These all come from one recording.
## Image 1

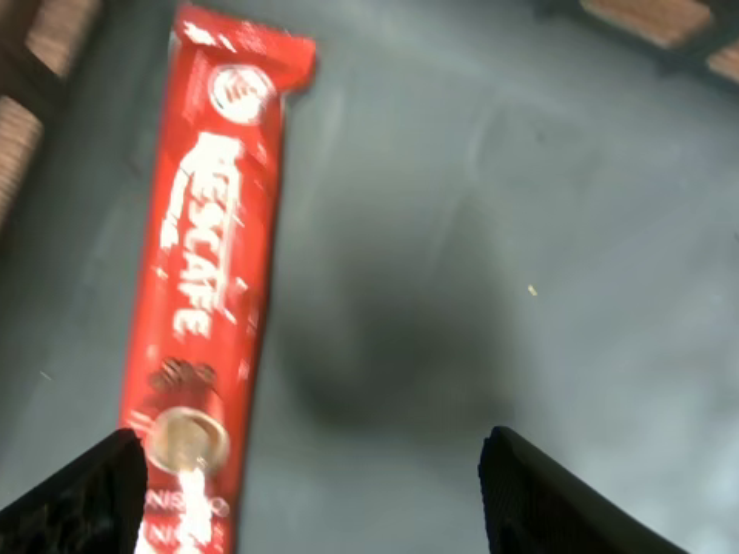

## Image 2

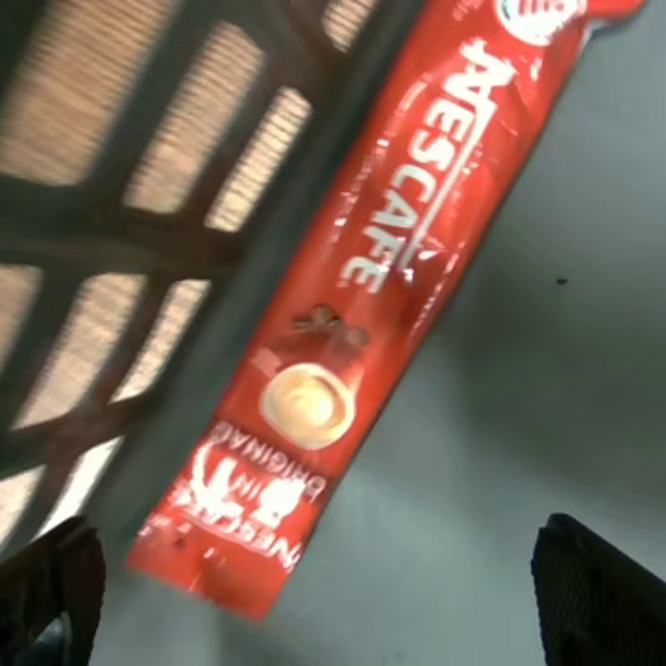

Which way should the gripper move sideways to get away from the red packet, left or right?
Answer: left
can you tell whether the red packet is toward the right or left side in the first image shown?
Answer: left
